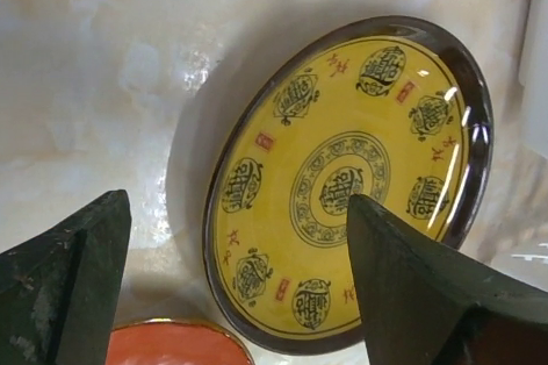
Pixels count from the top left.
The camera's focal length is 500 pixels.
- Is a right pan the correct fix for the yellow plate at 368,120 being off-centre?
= yes
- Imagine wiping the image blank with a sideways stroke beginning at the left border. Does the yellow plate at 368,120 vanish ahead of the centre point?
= no
